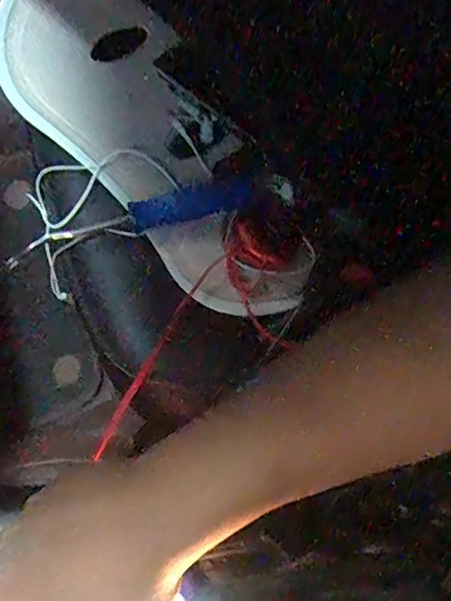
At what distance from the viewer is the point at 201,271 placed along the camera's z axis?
44.6 centimetres

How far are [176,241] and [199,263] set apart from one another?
0.03 metres

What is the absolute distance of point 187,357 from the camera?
426mm

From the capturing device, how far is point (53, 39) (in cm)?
46.4

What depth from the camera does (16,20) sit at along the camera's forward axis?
45.2 centimetres

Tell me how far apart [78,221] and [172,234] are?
7.4 cm

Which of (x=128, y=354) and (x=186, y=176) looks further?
(x=186, y=176)

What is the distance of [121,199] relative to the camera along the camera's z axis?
0.46 meters

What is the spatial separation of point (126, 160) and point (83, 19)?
10.2 centimetres

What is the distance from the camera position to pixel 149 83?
47.5 cm

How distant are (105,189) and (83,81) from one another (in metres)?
0.09

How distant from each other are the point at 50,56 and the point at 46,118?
4.6 cm

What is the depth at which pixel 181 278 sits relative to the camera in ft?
1.46

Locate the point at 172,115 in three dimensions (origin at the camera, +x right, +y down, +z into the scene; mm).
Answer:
(-42, -148, 487)

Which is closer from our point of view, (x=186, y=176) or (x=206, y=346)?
(x=206, y=346)

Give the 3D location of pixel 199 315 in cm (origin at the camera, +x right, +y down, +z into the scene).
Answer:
(-2.0, 1.3, 43.8)

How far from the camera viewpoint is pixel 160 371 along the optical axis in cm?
42.1

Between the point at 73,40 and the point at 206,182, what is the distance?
0.14 metres

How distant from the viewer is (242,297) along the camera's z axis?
1.462ft

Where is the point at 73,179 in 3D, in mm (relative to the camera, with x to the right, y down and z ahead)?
(-117, -92, 464)
